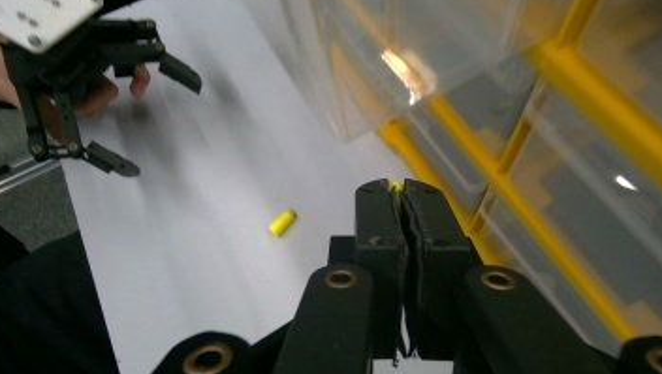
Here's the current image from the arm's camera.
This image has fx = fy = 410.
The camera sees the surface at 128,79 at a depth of 47.0 centimetres.
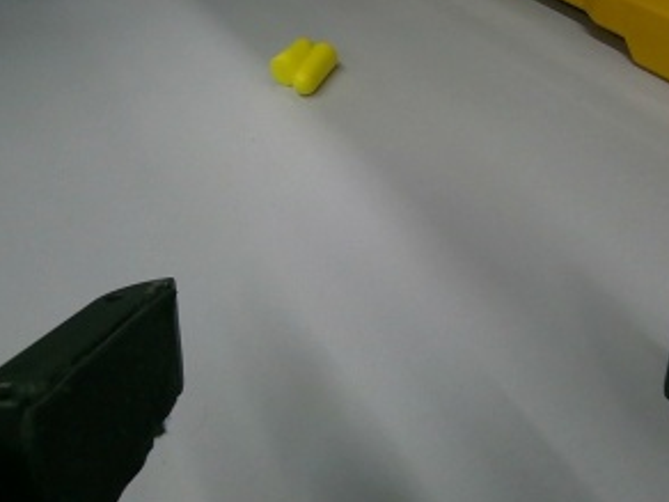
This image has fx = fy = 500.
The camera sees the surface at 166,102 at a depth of 23.1 centimetres.
